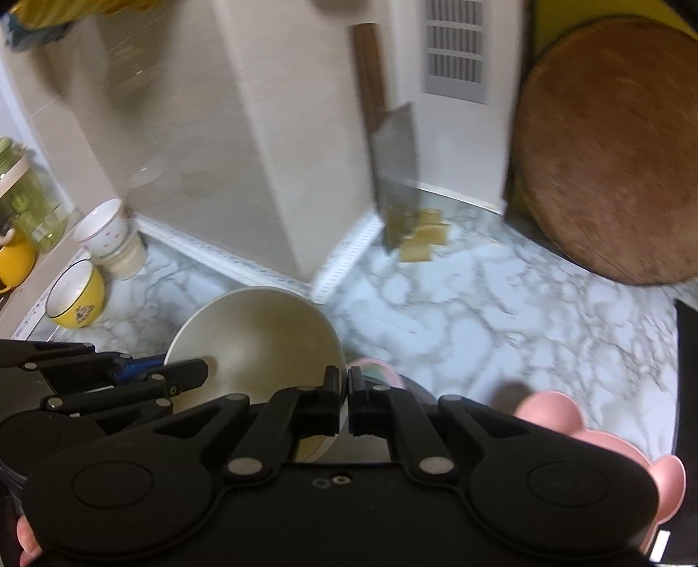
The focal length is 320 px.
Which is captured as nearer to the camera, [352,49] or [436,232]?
[352,49]

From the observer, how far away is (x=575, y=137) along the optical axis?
25.7 centimetres

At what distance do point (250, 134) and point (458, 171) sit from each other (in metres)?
0.30

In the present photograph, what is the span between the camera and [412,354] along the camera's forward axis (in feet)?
1.16

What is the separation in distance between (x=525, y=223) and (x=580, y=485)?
0.51m

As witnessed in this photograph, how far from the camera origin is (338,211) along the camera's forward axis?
0.34 metres

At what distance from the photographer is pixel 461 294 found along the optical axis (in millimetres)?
393

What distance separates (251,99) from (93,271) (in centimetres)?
44.0

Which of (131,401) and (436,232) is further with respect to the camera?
(436,232)

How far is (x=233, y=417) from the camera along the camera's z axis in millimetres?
80

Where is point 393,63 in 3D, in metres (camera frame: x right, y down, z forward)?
(0.062, -0.276, 0.310)

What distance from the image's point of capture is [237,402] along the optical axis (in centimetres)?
8.7

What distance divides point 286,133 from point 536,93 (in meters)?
0.26

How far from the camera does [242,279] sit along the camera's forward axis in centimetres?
38.3

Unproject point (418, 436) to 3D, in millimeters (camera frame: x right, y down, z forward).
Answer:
(18, 32, 68)

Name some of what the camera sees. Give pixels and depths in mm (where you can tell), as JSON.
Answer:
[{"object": "pink plate", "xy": [602, 441]}, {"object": "green jar", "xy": [26, 210]}, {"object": "yellow bowl", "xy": [76, 301], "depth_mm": 390}, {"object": "white flowered bowl", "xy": [105, 231], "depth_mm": 416}, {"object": "cleaver", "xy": [393, 175], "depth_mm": 370}]

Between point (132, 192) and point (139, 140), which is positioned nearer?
point (139, 140)

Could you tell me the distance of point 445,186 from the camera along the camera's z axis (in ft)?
1.41
